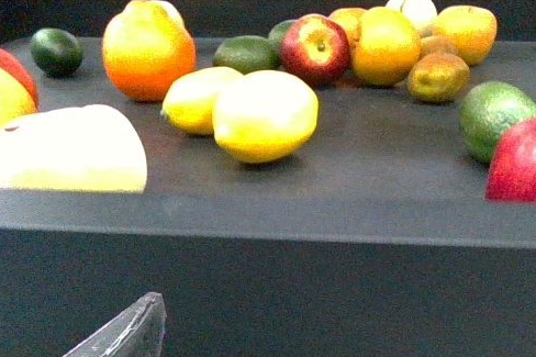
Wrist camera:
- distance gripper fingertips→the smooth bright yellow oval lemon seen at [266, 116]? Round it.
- Measured at the fingertips, my distance to the smooth bright yellow oval lemon seen at [266, 116] is 9 inches.
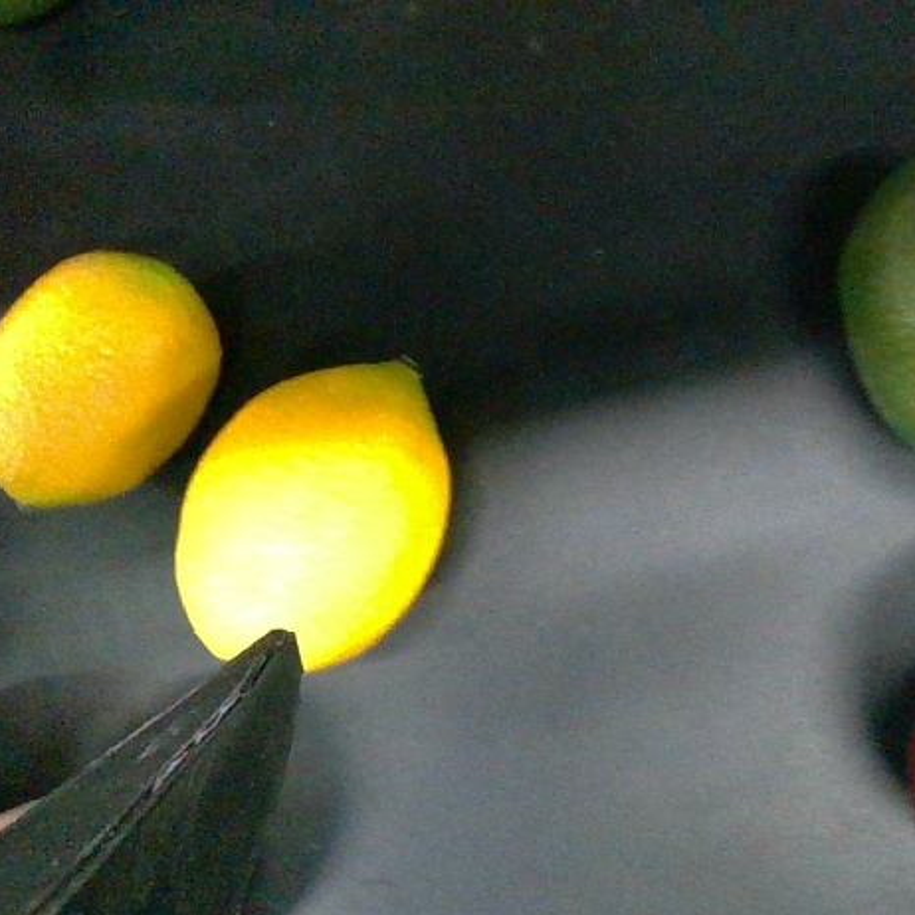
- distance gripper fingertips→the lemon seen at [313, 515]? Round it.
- Measured at the fingertips, my distance to the lemon seen at [313, 515] is 4 inches.
